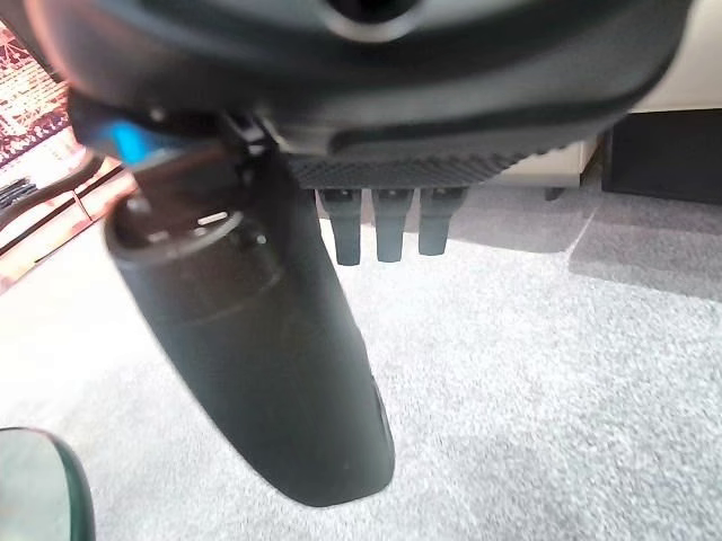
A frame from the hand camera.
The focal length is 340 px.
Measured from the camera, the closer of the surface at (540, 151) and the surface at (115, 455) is the surface at (540, 151).
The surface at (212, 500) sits 544 millimetres from the camera.
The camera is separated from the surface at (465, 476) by 419 millimetres.
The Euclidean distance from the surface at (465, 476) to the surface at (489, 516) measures 47 millimetres.
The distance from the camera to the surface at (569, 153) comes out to 562 millimetres.
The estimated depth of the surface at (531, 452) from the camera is 407 millimetres.
